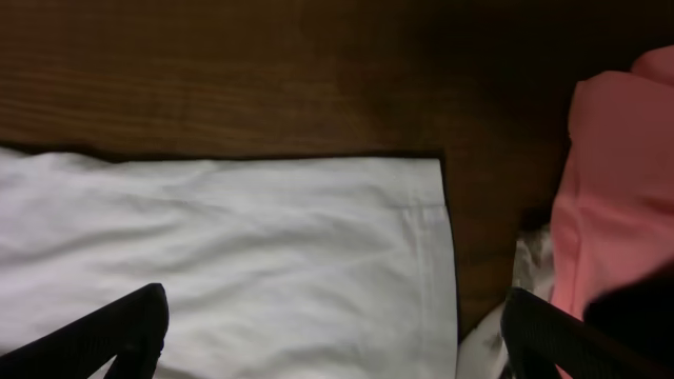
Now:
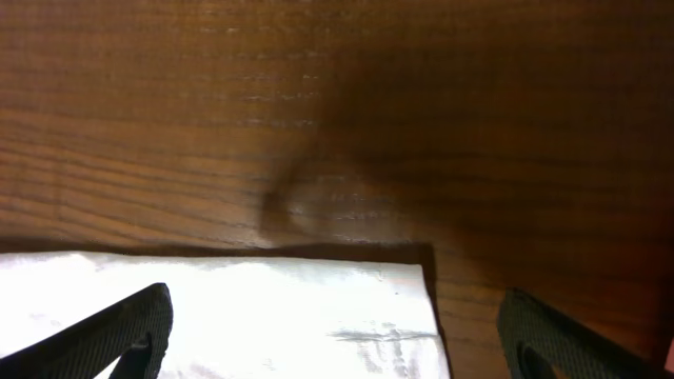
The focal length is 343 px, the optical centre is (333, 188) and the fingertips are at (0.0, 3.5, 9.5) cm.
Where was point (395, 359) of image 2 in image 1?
[419, 220]
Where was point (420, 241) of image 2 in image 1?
[438, 144]
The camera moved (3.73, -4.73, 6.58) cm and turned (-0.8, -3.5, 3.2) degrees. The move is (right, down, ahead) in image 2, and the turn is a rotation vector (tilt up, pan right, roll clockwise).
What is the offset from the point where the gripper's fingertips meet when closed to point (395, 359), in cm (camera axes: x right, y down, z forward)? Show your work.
Match in image 1: (419, 220)
Lens distortion: small
With the camera's turn undone = (419, 220) rotated by (0.8, 3.5, -3.2) degrees = (443, 210)
Disparity in y = 210 - 359 = -149 px
Pixels from centre = 210 - 188 = 22 px
Depth = (focal length · move down - pixels from centre · move ahead) / disparity = (343 · (-4.73) - 22 · 6.58) / (-149) = (-1622.39 - 144.76) / (-149) = -1767.15 / (-149) = 11.9 cm
Right of the camera = (x - centre x) · depth / focal length = (395 - 333) · 11.9 / 343 = 2.2 cm
Down from the camera = (y - centre y) · depth / focal length = (359 - 188) · 11.9 / 343 = 5.9 cm
From the fingertips = (right, down, depth) - fingertips = (2.2, 5.9, 11.9) - (0.0, 3.5, 9.5) = (2.2, 2.4, 2.4) cm
Would the fingertips close on that exact spot? no
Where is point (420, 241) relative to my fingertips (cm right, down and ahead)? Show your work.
Match in image 1: (438, 144)
Lens distortion: small
With the camera's turn undone = (438, 144) rotated by (0.8, 3.5, -3.2) degrees = (459, 132)
Disparity in y = 132 - 241 = -109 px
Pixels from centre = 132 - 188 = -56 px
Depth = (focal length · move down - pixels from centre · move ahead) / disparity = (343 · (-4.73) - (-56) · 6.58) / (-109) = (-1622.39 - (-368.48)) / (-109) = -1253.91 / (-109) = 11.5 cm
Right of the camera = (x - centre x) · depth / focal length = (420 - 333) · 11.5 / 343 = 2.9 cm
Down from the camera = (y - centre y) · depth / focal length = (241 - 188) · 11.5 / 343 = 1.8 cm
From the fingertips = (right, down, depth) - fingertips = (2.9, 1.8, 11.5) - (0.0, 3.5, 9.5) = (2.9, -1.7, 2.0) cm
Would the fingertips close on that exact spot? no
